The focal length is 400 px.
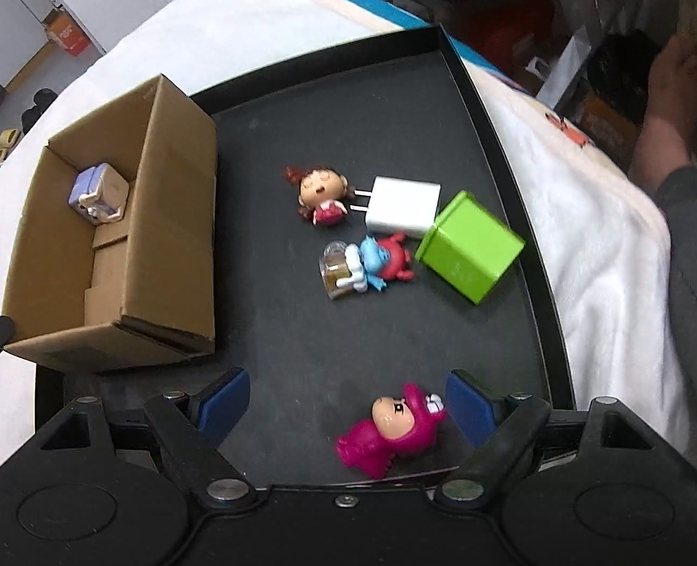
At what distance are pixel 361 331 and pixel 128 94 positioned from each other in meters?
0.259

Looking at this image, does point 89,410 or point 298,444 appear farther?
point 298,444

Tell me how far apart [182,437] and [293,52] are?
0.412 meters

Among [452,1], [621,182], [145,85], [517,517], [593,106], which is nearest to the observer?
[517,517]

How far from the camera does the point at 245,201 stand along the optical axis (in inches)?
12.38

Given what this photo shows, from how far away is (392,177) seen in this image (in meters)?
0.292

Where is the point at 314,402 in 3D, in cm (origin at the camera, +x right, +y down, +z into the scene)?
(-2.2, 7.8, 25.4)

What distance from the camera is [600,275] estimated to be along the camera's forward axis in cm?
23.0

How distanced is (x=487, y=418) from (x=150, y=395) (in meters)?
0.272

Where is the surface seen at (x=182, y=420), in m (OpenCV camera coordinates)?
(-0.036, 0.030, 0.079)

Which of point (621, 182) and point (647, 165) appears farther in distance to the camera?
point (647, 165)

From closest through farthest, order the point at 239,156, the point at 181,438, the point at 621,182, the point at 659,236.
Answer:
the point at 181,438, the point at 659,236, the point at 621,182, the point at 239,156

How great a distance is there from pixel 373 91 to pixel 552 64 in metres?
0.547

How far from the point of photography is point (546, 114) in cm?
28.2

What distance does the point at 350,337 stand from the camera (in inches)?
10.33

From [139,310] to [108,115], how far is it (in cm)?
19.5

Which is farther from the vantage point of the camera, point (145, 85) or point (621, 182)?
point (145, 85)

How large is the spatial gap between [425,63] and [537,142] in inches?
5.10

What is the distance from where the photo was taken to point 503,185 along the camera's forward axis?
0.260 meters

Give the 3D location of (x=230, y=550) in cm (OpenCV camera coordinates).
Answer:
(-1.6, 3.7, 4.5)

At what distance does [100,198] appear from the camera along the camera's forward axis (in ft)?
0.986

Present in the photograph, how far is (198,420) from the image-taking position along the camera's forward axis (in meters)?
0.092

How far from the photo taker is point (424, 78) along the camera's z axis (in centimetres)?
31.5
